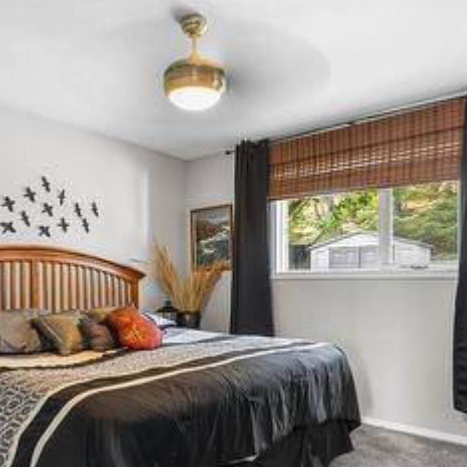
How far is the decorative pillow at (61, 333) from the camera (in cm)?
291.5
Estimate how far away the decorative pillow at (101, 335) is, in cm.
301.1
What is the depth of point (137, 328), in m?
3.074
